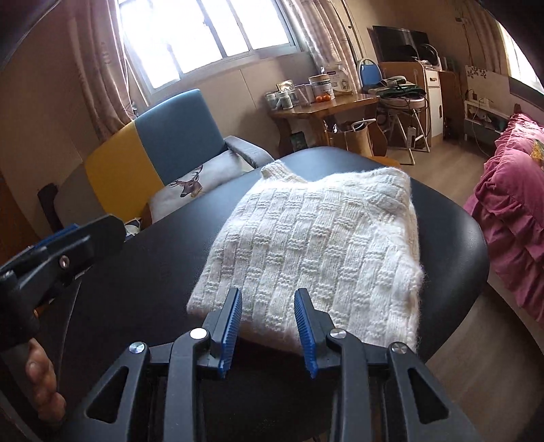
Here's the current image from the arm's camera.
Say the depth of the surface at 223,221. 419 millimetres
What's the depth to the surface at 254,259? 216 millimetres
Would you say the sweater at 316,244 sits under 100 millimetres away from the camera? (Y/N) N
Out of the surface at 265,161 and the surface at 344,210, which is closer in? the surface at 344,210
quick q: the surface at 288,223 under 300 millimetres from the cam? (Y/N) Y
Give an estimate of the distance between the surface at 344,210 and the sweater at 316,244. 52 millimetres
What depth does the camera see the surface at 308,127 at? 1311 millimetres
